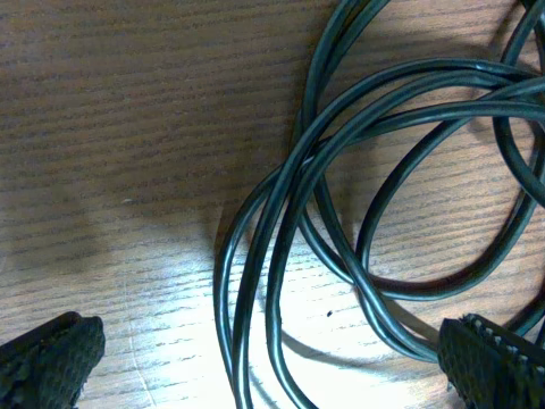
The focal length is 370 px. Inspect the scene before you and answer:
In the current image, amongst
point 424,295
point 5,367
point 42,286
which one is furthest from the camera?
point 424,295

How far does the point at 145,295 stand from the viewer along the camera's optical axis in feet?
0.393

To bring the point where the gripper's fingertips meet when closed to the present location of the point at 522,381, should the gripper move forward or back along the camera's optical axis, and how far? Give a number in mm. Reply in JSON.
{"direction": "back", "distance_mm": 27}

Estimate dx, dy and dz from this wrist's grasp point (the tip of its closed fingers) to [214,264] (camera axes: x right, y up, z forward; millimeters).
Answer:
(-18, 14, 27)

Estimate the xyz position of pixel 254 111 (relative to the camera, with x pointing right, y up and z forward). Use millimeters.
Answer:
(-5, 29, 115)

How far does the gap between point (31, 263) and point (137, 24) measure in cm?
7.8

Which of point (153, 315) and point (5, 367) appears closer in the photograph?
point (5, 367)

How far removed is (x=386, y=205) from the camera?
125 millimetres

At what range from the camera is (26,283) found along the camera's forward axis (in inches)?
4.42

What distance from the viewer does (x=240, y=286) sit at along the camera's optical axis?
0.117m

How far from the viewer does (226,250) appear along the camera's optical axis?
0.385ft

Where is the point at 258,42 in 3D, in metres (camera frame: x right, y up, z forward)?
(-0.004, 0.049, 0.111)

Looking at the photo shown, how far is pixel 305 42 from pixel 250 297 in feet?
0.266

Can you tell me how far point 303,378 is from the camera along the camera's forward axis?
136 mm

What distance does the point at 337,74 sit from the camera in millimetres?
117

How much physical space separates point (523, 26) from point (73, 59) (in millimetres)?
141

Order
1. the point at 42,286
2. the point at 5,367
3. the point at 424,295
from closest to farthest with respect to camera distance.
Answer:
1. the point at 5,367
2. the point at 42,286
3. the point at 424,295

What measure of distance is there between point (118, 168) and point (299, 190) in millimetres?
55

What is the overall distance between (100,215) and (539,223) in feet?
0.524

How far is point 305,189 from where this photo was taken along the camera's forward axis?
0.111 metres

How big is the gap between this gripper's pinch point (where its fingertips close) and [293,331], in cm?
3.9

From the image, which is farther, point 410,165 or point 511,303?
point 511,303

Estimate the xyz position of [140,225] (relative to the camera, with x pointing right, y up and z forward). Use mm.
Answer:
(-41, -7, 115)

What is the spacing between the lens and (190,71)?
0.109 m

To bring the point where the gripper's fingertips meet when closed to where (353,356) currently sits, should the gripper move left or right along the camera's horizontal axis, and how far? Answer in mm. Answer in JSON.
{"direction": "right", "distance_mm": 31}

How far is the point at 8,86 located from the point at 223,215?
7.0cm

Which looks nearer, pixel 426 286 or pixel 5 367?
pixel 5 367
